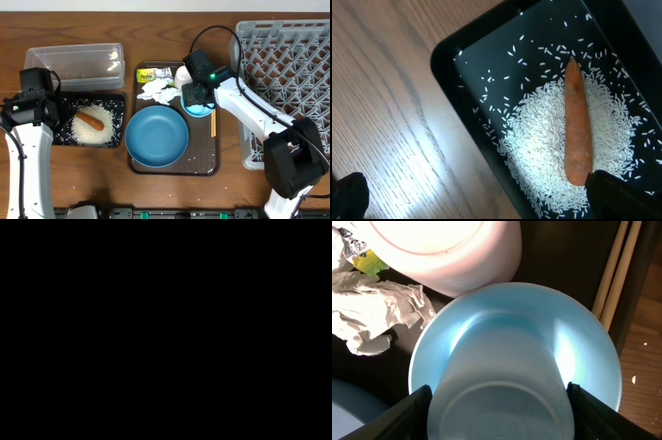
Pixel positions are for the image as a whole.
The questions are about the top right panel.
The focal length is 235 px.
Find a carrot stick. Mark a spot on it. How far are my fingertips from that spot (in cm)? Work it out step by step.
Where the fingertips would meet: at (473, 184), depth ≈ 9.5 cm
Carrot stick: at (576, 125), depth ≈ 23.4 cm
Ahead = object depth − fingertip depth = 23.4 − 9.5 = 13.9 cm
Right of the fingertips ≈ 10.2 cm
Down from the fingertips ≈ -0.9 cm
Total distance = √(ahead² + right² + down²) = √(13.9² + 10.2² + (-0.9)²) = 17.3 cm
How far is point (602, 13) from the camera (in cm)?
23.8
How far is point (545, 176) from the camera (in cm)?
25.7
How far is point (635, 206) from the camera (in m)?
0.065
